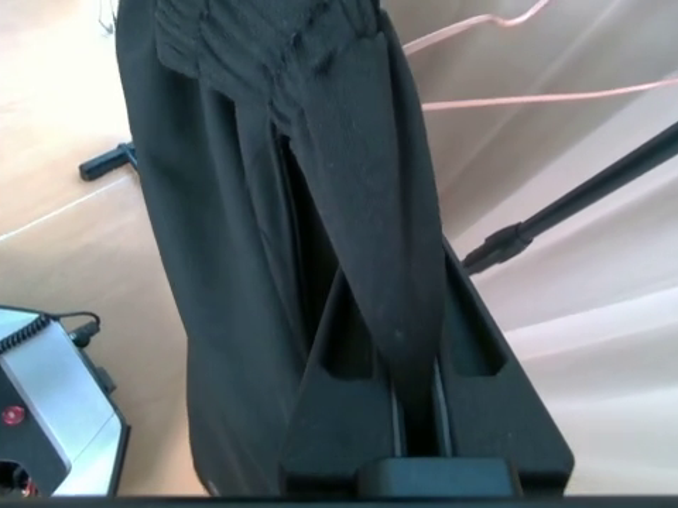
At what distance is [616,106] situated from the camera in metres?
0.536

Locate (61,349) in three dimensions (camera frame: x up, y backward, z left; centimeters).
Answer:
(-16.9, -82.5, 49.0)

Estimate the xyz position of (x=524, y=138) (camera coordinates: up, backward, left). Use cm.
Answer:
(17.9, -69.6, -29.0)

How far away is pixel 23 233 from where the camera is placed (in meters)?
1.097

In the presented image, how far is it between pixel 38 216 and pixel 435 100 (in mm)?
968

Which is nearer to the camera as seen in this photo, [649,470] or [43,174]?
[649,470]

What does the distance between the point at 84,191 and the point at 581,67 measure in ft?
3.698

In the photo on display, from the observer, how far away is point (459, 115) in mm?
765

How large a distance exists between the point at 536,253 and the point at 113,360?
94.8 cm

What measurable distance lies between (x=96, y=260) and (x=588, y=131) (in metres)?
1.077

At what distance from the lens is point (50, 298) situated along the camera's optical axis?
3.510 ft

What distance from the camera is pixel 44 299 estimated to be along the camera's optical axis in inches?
41.96

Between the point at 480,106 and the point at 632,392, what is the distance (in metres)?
0.557

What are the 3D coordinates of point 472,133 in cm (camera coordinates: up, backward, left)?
(21.3, -79.5, -23.6)

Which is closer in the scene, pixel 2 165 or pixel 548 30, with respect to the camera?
pixel 548 30

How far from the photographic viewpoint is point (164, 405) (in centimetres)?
106.7

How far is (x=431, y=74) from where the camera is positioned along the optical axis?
2.463 feet

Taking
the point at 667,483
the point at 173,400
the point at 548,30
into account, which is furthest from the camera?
the point at 173,400

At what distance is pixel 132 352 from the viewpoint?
1.084 m

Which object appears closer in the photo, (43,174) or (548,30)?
(548,30)

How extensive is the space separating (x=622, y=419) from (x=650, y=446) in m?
0.067

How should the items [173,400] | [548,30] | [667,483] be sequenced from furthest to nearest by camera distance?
[173,400] > [667,483] > [548,30]

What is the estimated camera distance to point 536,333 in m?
0.877
